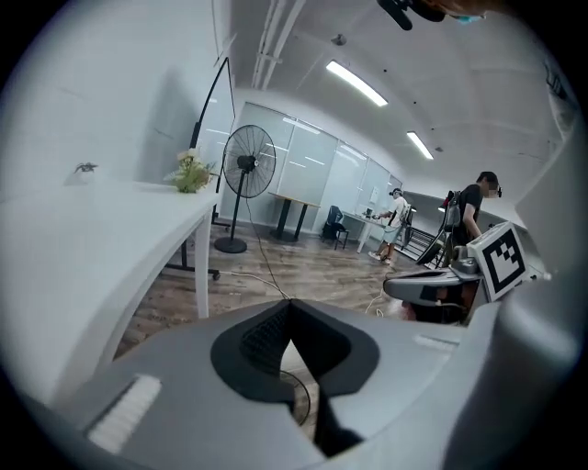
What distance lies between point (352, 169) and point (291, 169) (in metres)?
1.679

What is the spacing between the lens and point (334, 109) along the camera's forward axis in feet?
8.552

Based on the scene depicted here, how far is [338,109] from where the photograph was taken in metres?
2.625

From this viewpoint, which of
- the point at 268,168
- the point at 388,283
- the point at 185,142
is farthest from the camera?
the point at 268,168

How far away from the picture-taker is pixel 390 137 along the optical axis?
323.0 centimetres

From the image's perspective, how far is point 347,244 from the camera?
134.74 inches

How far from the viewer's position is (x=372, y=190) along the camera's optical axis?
3.747 meters

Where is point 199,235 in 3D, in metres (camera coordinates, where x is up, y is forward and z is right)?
(-0.009, 0.490, -0.362)

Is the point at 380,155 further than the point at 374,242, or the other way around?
the point at 374,242

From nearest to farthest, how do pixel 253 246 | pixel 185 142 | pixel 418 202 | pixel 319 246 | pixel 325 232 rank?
pixel 185 142
pixel 253 246
pixel 319 246
pixel 325 232
pixel 418 202

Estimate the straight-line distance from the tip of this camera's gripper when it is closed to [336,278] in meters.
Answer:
1.744

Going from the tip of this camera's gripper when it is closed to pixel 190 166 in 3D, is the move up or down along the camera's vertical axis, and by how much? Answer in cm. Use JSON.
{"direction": "up", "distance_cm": 27.4}

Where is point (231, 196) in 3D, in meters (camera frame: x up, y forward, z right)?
(0.747, 2.683, -1.231)

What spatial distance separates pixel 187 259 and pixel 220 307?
692 mm

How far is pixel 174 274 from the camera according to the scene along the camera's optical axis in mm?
945

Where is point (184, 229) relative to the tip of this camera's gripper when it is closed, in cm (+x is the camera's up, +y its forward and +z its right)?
(6.0, 8.8, -18.8)

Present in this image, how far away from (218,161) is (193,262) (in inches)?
48.16

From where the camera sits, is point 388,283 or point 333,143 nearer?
point 388,283

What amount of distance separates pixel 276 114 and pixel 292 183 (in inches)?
60.21

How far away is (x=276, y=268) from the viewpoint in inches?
60.89

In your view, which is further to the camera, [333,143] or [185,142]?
[333,143]

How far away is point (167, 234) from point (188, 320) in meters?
0.898

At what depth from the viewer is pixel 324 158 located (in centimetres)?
298.6

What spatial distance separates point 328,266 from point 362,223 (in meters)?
2.796

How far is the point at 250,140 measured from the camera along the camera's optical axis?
1376mm

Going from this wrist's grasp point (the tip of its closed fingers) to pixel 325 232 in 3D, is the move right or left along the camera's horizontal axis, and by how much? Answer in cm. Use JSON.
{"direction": "right", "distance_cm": 83.3}

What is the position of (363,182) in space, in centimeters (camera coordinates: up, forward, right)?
(143.8, 353.6, 201.3)
